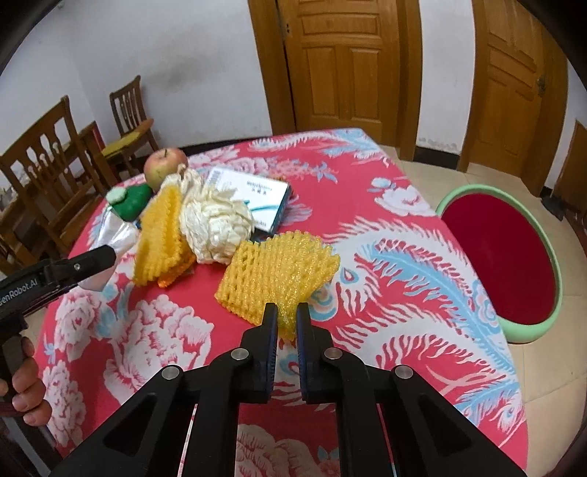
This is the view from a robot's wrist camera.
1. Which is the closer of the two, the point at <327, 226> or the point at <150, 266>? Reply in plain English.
Looks like the point at <150, 266>.
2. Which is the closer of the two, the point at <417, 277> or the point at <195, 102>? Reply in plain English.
Looks like the point at <417, 277>.
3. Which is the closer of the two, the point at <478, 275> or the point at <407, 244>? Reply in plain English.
Looks like the point at <407, 244>.
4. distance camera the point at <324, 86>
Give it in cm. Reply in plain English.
Approximately 128.2cm.
